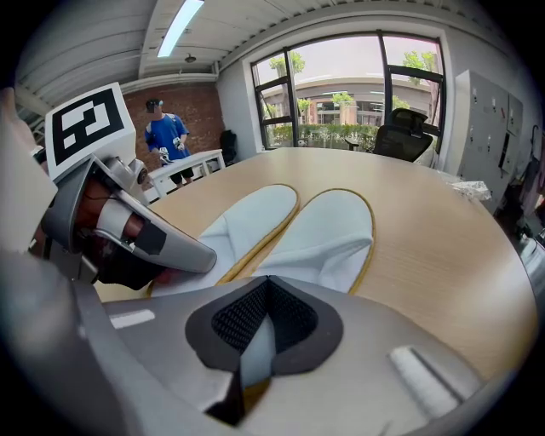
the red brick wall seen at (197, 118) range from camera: 240.6 centimeters
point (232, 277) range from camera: 11.7 centimeters
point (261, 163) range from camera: 46.8 centimeters
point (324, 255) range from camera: 12.0 centimeters
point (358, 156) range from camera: 45.0 centimeters
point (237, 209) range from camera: 20.8 centimeters
